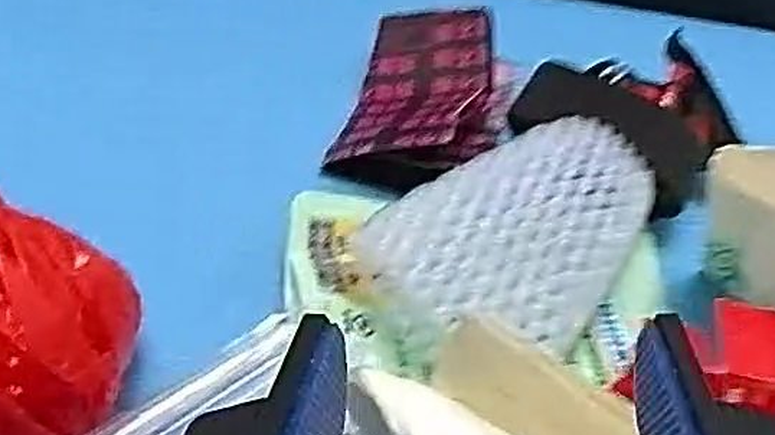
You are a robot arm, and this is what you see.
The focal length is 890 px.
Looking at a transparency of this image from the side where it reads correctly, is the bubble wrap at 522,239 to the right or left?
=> Right.
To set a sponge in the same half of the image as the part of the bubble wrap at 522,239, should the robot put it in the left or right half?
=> Right.
